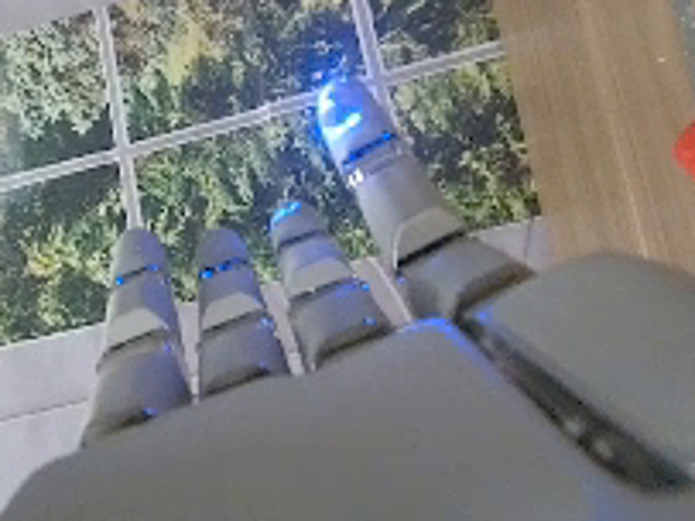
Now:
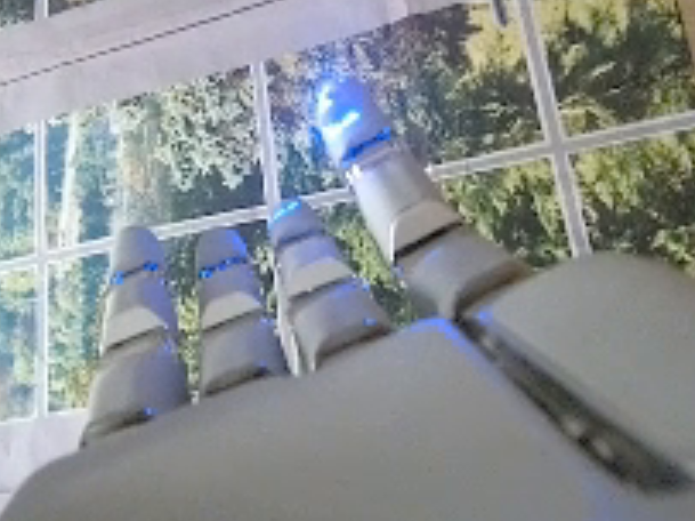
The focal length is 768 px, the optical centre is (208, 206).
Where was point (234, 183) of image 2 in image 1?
[84, 128]
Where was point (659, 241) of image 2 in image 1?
[464, 161]
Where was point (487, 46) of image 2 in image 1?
out of view
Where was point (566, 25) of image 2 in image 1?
out of view
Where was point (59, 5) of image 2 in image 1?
out of view
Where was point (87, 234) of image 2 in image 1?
out of view
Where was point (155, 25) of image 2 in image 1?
out of view
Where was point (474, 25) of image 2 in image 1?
out of view
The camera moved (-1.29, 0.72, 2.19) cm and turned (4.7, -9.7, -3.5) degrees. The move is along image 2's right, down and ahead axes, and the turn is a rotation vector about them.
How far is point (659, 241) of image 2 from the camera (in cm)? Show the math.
Match in image 1: (464, 161)
Lens distortion: small
Corrected for the turn = (464, 161) rotated by (-4.7, 9.7, 3.5) degrees = (619, 244)
Disparity in x = 619 - 659 = -40 px
Pixels from centre = 619 - 208 = 411 px
Depth = (focal length * move right - pixels from centre * move ahead) / disparity = (768 * (-1.29) - 411 * 2.19) / (-40) = (-990.72 - 900.09) / (-40) = -1890.81 / (-40) = 47.3 cm
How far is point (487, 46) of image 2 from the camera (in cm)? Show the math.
Match in image 1: out of view, so can't triangulate
Estimated depth: about 53.8 cm
